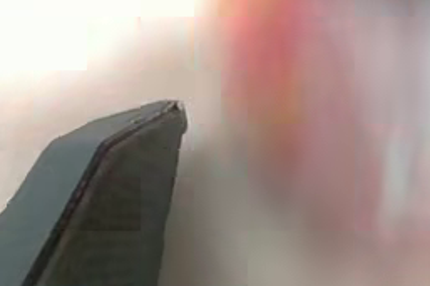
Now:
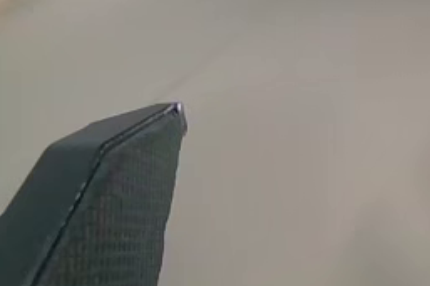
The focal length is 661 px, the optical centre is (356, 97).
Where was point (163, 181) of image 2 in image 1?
on the gripper
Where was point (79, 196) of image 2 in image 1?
on the gripper
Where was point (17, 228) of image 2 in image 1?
on the gripper
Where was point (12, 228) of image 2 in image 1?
on the gripper
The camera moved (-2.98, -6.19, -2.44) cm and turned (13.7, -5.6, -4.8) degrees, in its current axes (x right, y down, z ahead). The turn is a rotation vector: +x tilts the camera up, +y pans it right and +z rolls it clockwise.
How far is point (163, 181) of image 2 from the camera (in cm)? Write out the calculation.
Same point in image 1: it moves with the camera, so can't triangulate
Depth ≈ 9.1 cm
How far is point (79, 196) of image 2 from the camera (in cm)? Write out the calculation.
Same point in image 1: it moves with the camera, so can't triangulate
Depth ≈ 6.7 cm
